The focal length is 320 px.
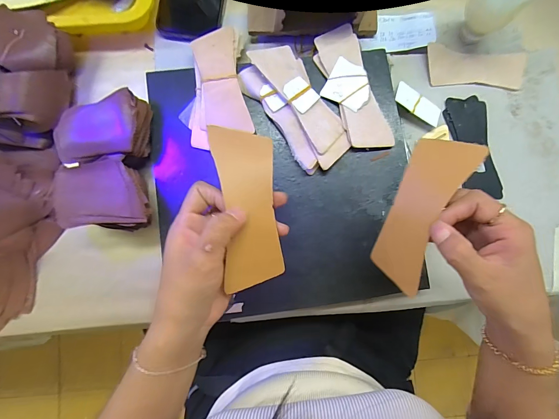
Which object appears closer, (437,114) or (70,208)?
(70,208)

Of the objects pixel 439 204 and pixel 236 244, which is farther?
pixel 236 244

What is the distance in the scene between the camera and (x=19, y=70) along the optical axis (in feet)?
1.286

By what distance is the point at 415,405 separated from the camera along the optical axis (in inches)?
9.37

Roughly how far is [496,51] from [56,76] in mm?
560

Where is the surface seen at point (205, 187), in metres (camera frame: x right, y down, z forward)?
(-0.060, -0.018, 0.271)

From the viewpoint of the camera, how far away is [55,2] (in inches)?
16.71

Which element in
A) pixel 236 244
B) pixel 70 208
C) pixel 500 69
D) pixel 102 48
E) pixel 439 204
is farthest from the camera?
pixel 102 48

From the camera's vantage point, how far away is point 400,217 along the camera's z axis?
255 mm

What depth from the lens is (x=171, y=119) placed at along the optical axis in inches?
15.62

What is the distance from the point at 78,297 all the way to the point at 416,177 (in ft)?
1.365

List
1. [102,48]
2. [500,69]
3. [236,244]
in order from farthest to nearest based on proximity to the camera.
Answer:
[102,48], [500,69], [236,244]

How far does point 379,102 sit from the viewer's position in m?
0.382

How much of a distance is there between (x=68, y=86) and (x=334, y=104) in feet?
1.072

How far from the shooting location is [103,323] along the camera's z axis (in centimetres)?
42.4

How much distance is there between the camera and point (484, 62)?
0.397m

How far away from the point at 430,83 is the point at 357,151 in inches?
5.63

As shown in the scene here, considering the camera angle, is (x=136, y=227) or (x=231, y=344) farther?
(x=231, y=344)

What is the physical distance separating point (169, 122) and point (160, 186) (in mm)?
77

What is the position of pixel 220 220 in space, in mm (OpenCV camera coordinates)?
(-42, 8, 239)

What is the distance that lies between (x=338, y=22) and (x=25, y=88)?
370mm

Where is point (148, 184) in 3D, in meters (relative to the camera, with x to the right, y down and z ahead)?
(-0.162, -0.032, 0.421)

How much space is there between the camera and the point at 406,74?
1.332 ft
